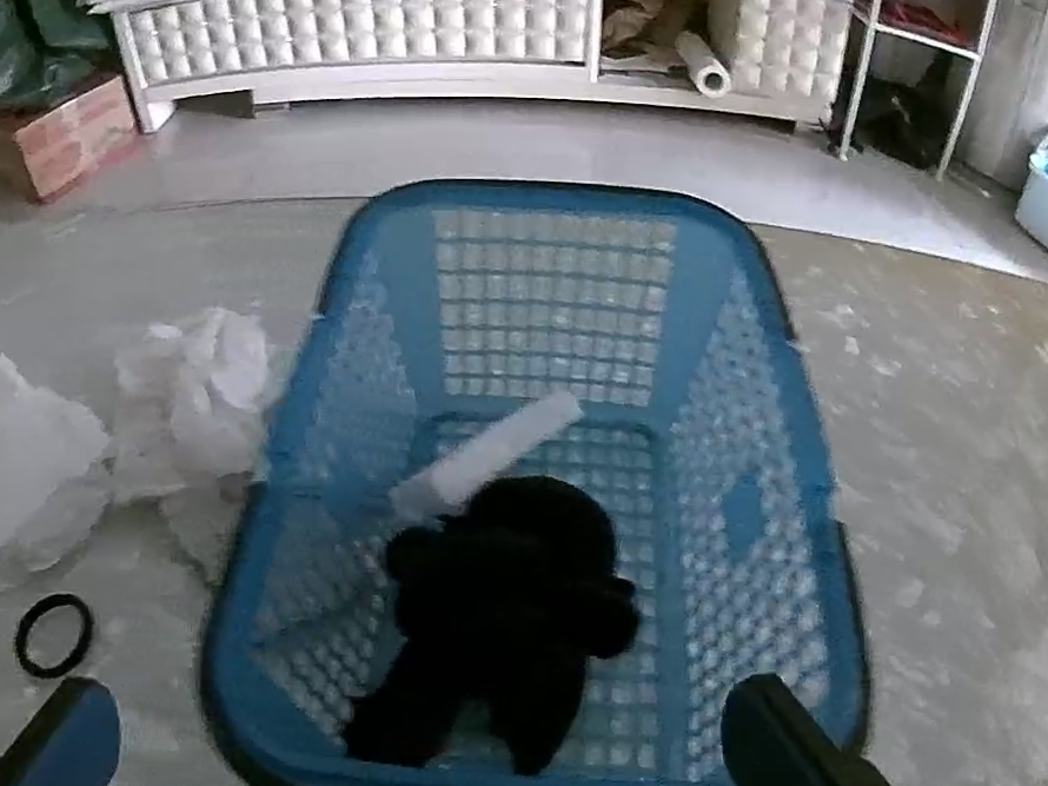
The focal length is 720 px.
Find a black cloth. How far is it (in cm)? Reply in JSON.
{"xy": [502, 614], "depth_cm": 22.5}
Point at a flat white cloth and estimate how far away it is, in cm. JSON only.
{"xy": [25, 473], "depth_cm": 34.2}
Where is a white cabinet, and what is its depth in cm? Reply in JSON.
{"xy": [419, 25], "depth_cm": 130.2}
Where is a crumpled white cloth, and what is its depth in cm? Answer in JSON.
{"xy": [196, 402], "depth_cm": 36.7}
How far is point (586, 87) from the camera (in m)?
1.367
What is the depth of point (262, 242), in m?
0.497
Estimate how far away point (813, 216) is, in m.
1.186
